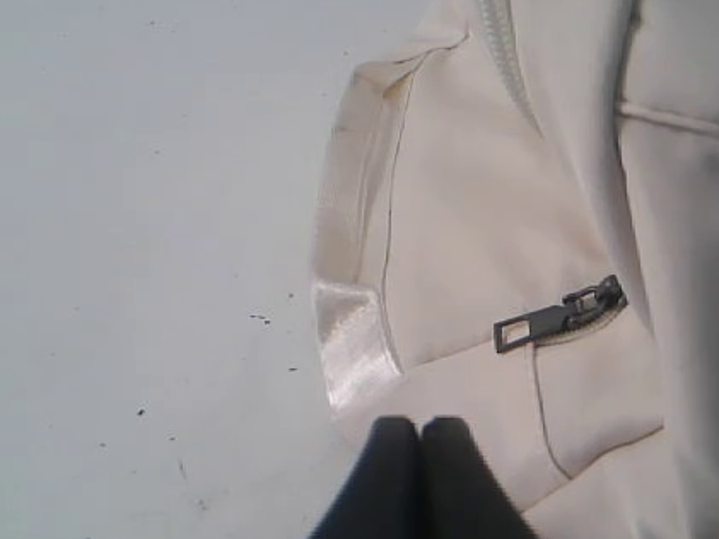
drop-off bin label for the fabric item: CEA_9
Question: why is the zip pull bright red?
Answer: It isn't red, the zip pull is dark grey or black.

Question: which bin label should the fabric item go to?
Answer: It should go to the bin labelled CEA_9.

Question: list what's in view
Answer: cream fabric item with zips and a strap, white surface with dark specks, dark gripper tips

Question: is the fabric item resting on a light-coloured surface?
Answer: yes, it is

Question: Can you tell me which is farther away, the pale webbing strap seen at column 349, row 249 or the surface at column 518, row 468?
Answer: The pale webbing strap seen at column 349, row 249.

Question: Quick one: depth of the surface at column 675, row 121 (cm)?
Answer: Roughly 13.5cm.

